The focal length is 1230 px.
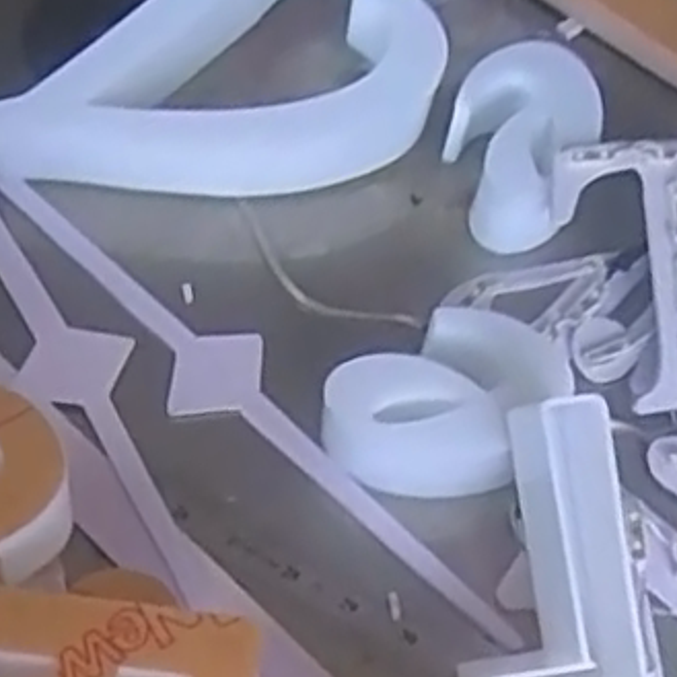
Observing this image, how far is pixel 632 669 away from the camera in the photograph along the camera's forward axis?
456mm

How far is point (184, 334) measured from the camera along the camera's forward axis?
0.537 metres

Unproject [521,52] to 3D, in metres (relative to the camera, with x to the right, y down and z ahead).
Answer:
(0.083, -0.132, 0.581)

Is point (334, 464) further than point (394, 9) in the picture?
No

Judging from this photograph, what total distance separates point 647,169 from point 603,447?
16.2 centimetres

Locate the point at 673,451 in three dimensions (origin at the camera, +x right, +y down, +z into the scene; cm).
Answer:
(13.6, 4.6, 51.4)

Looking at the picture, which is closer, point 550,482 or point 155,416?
point 550,482

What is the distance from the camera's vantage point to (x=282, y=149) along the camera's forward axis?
57.4 centimetres

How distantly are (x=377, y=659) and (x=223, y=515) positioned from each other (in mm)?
84

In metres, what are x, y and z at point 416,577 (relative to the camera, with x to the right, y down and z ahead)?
(0.030, 0.094, 0.486)

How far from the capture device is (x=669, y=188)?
0.560 metres

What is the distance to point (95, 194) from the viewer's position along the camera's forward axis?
57.5 centimetres

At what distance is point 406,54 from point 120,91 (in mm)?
132

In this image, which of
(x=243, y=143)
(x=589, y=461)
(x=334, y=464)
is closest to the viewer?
(x=589, y=461)

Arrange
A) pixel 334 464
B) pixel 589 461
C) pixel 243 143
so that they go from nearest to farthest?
pixel 589 461 < pixel 334 464 < pixel 243 143

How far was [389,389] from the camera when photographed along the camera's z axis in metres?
0.486

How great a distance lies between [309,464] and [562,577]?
112mm

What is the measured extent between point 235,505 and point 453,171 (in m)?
0.201

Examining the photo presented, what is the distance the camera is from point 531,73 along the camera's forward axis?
58.0 cm

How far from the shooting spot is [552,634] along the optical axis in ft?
1.549

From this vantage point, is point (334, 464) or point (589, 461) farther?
point (334, 464)

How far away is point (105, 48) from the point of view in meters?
0.555
